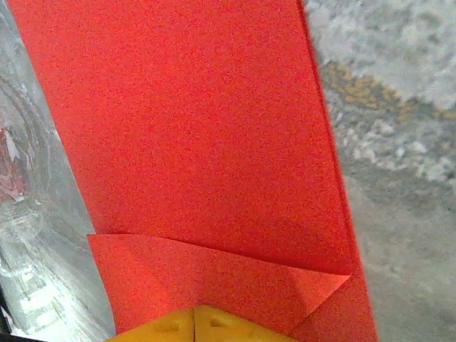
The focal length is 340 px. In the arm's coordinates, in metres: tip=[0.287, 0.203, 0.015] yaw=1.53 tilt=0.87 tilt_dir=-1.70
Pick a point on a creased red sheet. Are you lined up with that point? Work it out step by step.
Creased red sheet: at (182, 88)
Where the gripper would land if it went straight down: (201, 320)
Error right in the picture ~ -0.002 m
Error up in the picture ~ 0.061 m
Picture right, in the arm's axes = (cos(yaw), sin(yaw)) = (cos(1.53), sin(1.53)) = (0.041, 0.999)
Picture up, in the arm's axes = (-sin(yaw), cos(yaw)) = (-0.999, 0.041)
Move = error right * picture right + error up * picture up = -0.002 * (0.041, 0.999) + 0.061 * (-0.999, 0.041) = (-0.061, 0.001) m
Target = tip + move = (0.287, 0.203) + (-0.061, 0.001) = (0.226, 0.204) m
Length of the move = sqrt((-0.061)**2 + 0.001**2) = 0.061 m
Lined up (within 0.02 m)? 0.061 >= 0.02, so no
